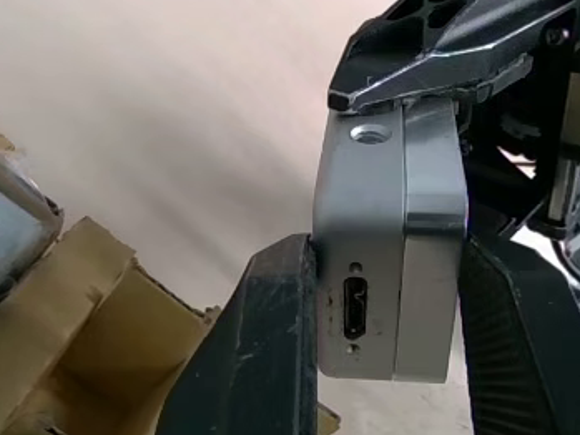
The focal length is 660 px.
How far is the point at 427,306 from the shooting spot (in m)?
0.100

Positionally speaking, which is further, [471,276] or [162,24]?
[162,24]

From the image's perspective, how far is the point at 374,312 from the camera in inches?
3.99

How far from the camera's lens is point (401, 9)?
0.120 m

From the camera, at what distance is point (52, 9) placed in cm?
30.5

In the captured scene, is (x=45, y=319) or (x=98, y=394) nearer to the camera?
(x=45, y=319)

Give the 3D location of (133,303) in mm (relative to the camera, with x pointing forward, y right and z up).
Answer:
(176, -41, -22)

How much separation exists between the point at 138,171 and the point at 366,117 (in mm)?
177

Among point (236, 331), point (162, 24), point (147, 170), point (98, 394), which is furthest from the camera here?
point (162, 24)

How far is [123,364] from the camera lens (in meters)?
0.181

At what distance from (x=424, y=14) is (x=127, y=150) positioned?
183 millimetres

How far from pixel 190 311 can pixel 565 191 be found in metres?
0.102

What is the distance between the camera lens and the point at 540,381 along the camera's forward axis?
6.2 cm

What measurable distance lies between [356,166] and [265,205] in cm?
20.6

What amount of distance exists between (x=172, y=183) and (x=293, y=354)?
8.58 inches

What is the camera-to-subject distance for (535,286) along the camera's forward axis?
0.246 ft

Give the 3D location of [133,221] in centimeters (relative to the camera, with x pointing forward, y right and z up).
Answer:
(25.0, -5.8, -0.2)

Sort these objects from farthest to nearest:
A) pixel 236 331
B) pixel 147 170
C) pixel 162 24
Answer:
pixel 162 24
pixel 147 170
pixel 236 331

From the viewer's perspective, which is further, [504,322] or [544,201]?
[544,201]

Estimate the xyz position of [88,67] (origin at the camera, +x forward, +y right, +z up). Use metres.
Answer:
(0.293, -0.088, 0.066)

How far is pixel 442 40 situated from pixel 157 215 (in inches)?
6.72

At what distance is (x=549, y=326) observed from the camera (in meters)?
0.068

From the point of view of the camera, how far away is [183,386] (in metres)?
0.066
